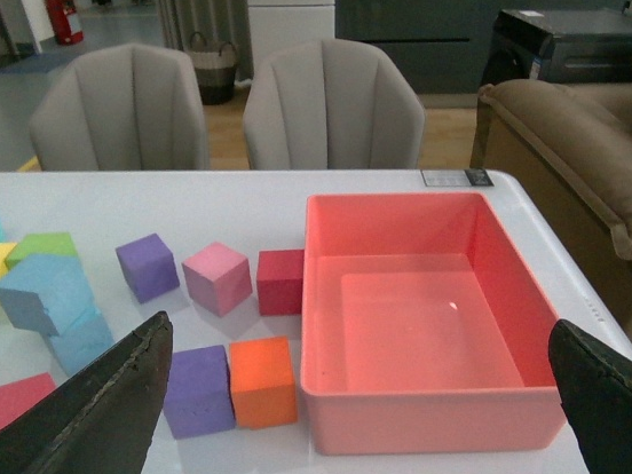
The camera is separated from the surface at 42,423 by 0.068 m.
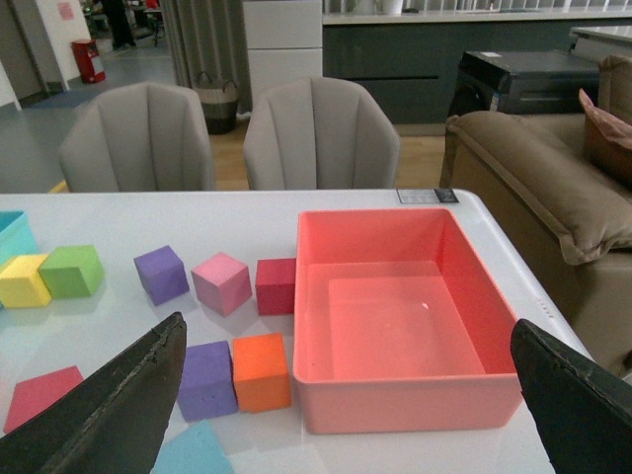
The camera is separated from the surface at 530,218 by 1.117 m.
